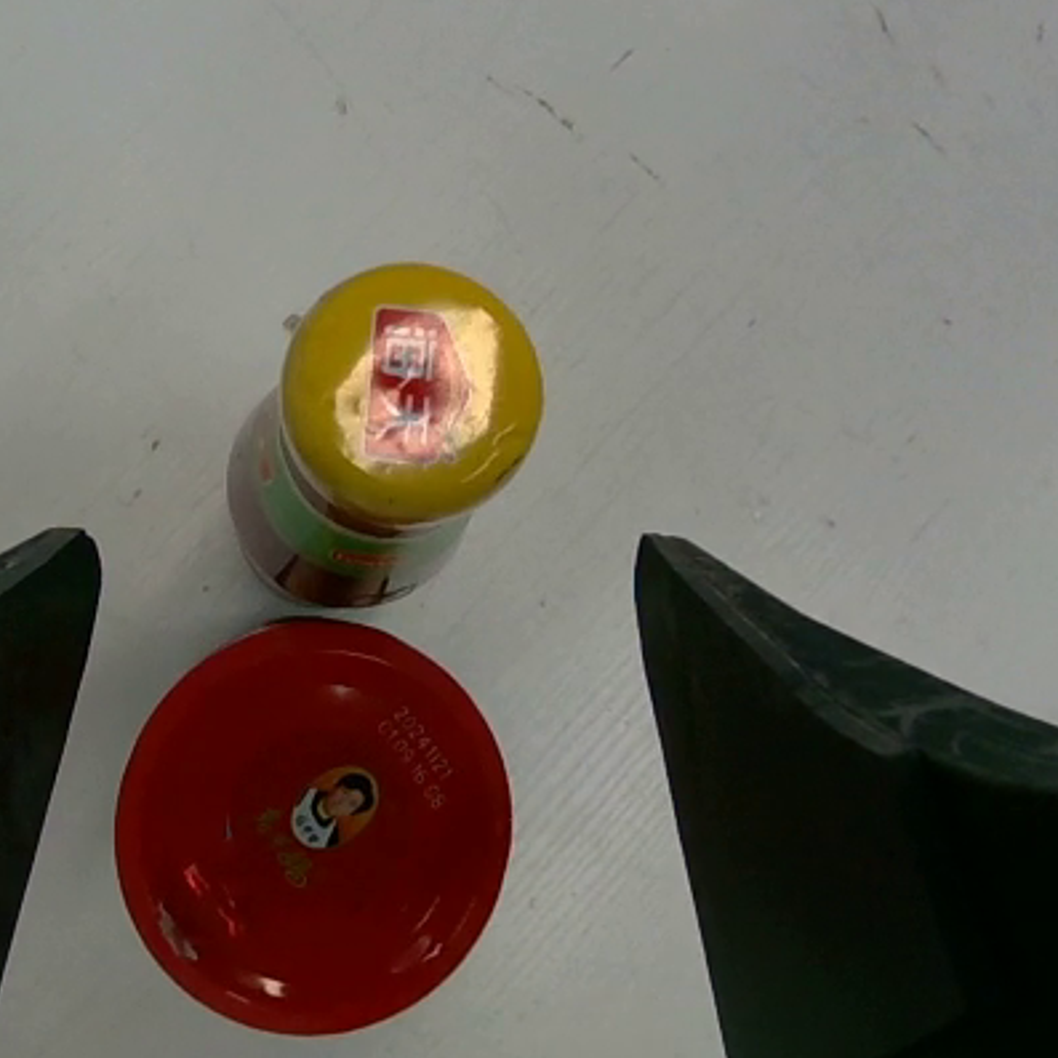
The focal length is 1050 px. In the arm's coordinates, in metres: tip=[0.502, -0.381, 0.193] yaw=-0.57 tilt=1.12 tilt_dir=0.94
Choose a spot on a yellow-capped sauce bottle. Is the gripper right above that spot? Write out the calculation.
Yellow-capped sauce bottle: pixel (403, 411)
Spot straight below the gripper: (360, 559)
Error right in the picture ≈ 0.003 m
Error up in the picture ≈ 0.015 m
Picture right, in the arm's axes = (cos(yaw), sin(yaw)) = (cos(-0.57), sin(-0.57)) = (0.842, -0.540)
Picture up, in the arm's axes = (-sin(yaw), cos(yaw)) = (0.540, 0.842)
Move = error right · picture right + error up · picture up = 0.003 · (0.842, -0.540) + 0.015 · (0.540, 0.842) = (0.011, 0.011) m
New position = tip + move = (0.502, -0.381) + (0.011, 0.011) = (0.513, -0.370) m
Length of the move = √(0.011² + 0.011²) = 0.016 m
Lined up (within 0.02 m)? 0.016 < 0.02, so yes
